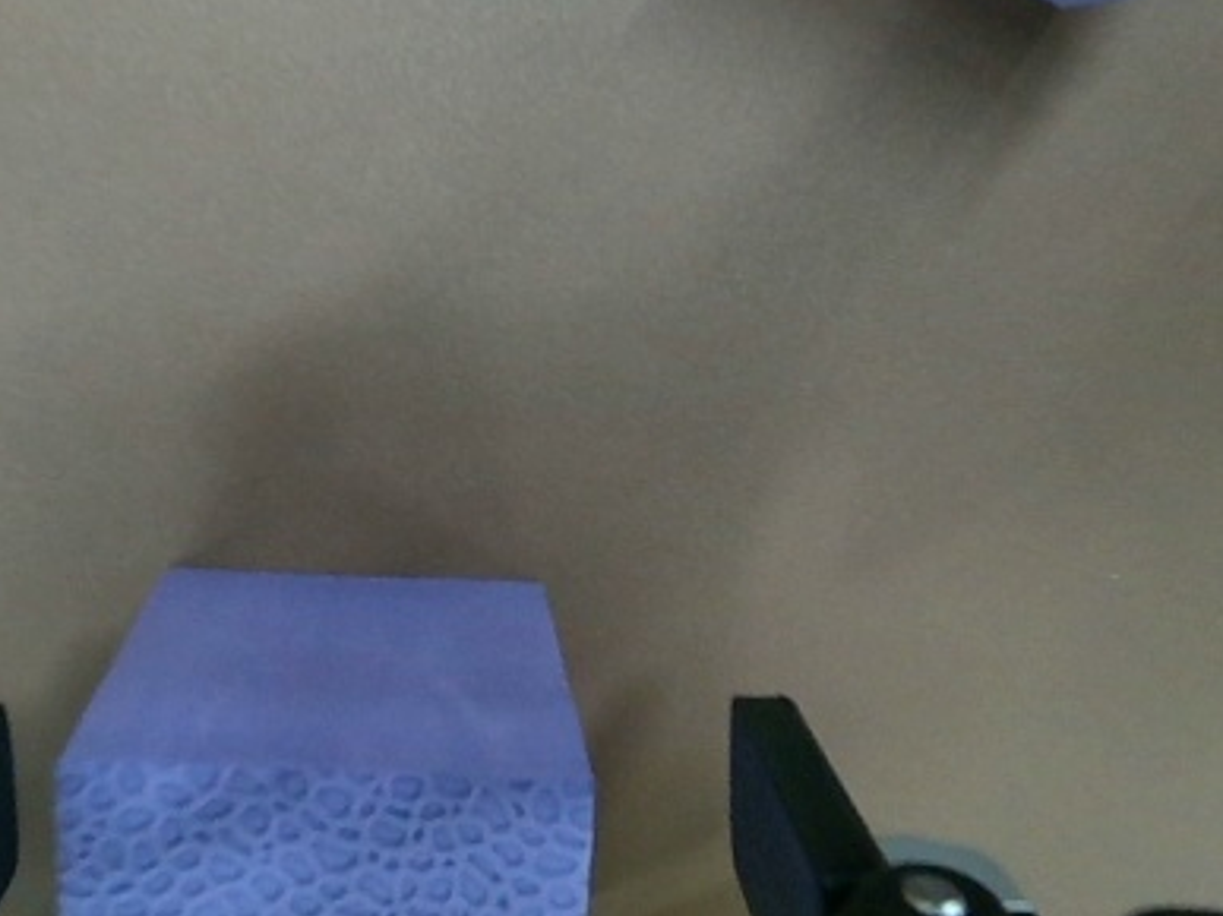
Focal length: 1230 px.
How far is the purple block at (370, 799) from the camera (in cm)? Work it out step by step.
Physical size ≈ 5.9 cm
Opposite edges: (58, 799), (592, 799)
Size in pixels = 592 − 58 = 534 px
Distance from the camera = focal length × physical size / size in pixels = 1230 × 5.9 / 534 = 13.6 cm
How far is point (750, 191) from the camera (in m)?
0.188
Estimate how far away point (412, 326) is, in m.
0.189
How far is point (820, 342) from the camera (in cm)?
19.1
